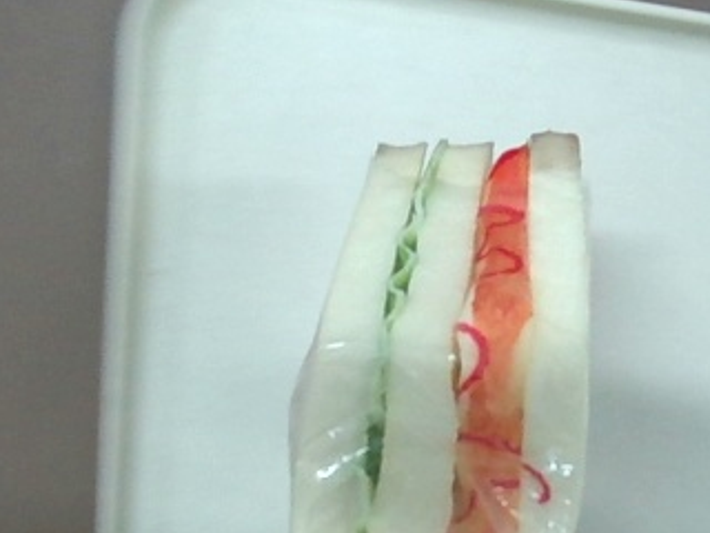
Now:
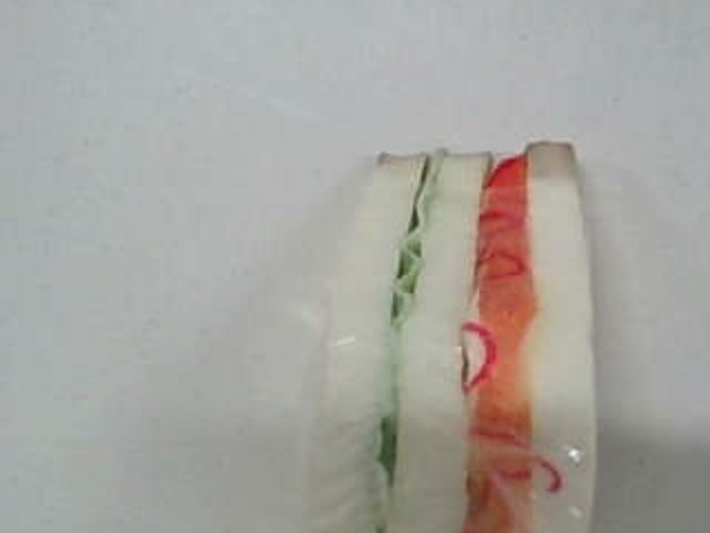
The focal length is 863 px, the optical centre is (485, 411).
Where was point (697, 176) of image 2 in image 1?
out of view
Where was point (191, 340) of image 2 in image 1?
hidden
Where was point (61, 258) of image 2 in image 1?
hidden
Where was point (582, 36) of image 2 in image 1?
out of view
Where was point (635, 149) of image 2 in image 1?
out of view
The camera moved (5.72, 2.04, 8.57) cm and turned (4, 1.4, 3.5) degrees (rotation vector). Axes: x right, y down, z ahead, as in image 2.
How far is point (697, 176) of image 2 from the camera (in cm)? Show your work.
Match in image 1: out of view, so can't triangulate
Depth by eye ≈ 20.4 cm
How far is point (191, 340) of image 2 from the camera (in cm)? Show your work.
Match in image 1: hidden, so can't triangulate
Depth by eye ≈ 20.7 cm
